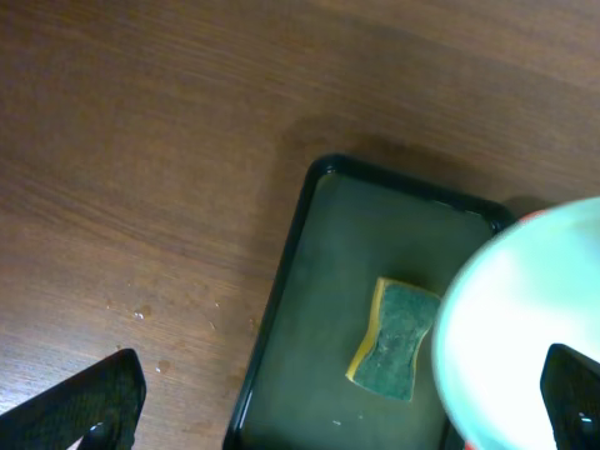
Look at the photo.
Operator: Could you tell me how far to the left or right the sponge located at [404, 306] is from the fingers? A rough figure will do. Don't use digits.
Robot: right by fifty millimetres
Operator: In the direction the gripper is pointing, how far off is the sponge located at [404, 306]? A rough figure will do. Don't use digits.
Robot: two hundred eight millimetres
